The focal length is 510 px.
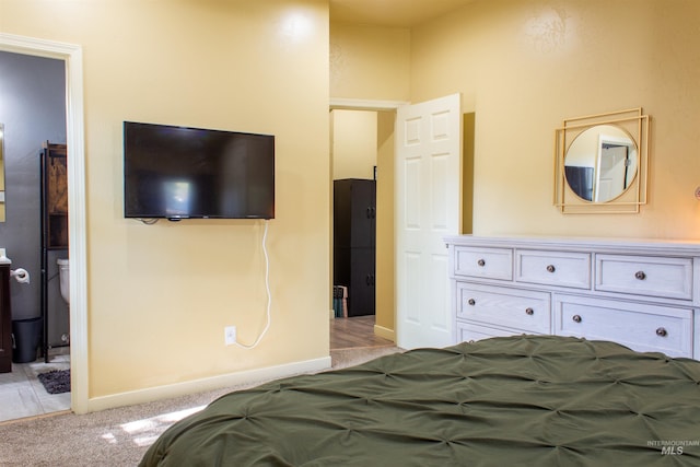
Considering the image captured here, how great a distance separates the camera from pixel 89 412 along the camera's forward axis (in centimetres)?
293

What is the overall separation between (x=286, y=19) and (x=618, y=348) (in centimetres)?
304

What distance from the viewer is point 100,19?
2.94 metres

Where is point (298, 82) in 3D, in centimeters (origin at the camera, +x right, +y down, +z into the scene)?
(-38, -110, 371)

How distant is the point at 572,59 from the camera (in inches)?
132

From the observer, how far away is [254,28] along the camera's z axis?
3.50m

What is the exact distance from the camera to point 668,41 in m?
2.89

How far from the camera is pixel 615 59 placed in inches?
123

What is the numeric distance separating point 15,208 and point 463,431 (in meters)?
4.42

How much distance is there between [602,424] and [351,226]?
5.13 m

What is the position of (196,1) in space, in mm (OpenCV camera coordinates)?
(-990, -1493, 3262)

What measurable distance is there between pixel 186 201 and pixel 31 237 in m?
2.07

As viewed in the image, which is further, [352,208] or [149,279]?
[352,208]

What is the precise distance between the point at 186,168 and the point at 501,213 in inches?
89.5

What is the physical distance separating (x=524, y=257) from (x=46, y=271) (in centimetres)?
370

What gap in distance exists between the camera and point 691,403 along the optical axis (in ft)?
3.97

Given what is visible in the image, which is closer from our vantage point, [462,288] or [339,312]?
[462,288]

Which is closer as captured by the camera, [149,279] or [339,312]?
[149,279]

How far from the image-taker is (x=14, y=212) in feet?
13.8

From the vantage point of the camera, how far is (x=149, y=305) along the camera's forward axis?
3127mm

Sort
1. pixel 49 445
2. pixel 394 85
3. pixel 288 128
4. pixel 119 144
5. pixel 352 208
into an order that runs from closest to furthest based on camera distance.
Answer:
pixel 49 445, pixel 119 144, pixel 288 128, pixel 394 85, pixel 352 208

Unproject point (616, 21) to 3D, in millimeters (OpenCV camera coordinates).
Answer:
(1639, -1306, 3117)

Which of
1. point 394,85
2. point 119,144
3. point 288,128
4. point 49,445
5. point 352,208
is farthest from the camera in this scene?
point 352,208
